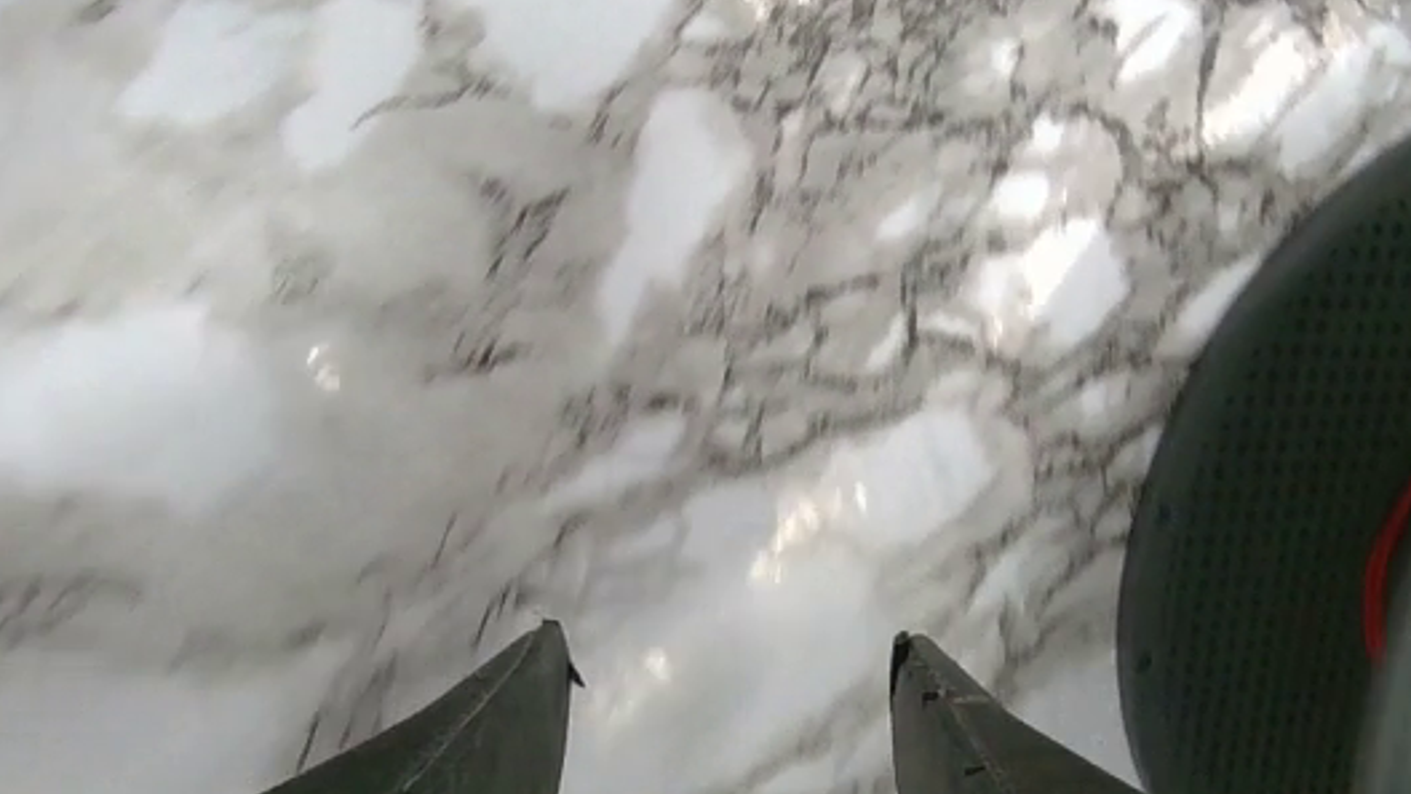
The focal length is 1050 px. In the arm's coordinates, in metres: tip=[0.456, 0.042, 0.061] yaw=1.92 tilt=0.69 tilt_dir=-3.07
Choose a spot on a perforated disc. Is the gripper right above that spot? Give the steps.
Perforated disc: at (1340, 364)
Going straight down, the gripper lands at: (691, 593)
Gap right in the picture ≈ 0.127 m
Gap up in the picture ≈ 0.038 m
Picture right, in the arm's axes = (cos(yaw), sin(yaw)) = (cos(1.92), sin(1.92)) = (-0.342, 0.940)
Picture up, in the arm's axes = (-sin(yaw), cos(yaw)) = (-0.940, -0.342)
Move = gap right × picture right + gap up × picture up = 0.127 × (-0.342, 0.940) + 0.038 × (-0.940, -0.342) = (-0.079, 0.106) m
Goal = tip + move = (0.456, 0.042) + (-0.079, 0.106) = (0.377, 0.148) m
Distance to move = √((-0.079)² + 0.106²) = 0.132 m
Lined up (within 0.02 m)? 0.132 ≥ 0.02, so no
